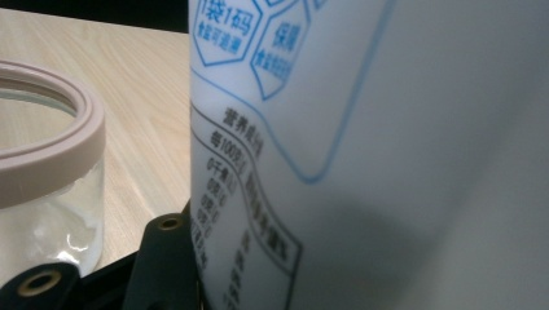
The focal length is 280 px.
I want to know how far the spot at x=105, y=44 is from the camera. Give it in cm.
About 38.5 cm.
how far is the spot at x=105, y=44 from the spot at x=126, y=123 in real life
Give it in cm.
About 19.2 cm.
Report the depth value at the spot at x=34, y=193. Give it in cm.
About 9.0 cm.
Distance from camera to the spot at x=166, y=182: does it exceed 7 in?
Yes.
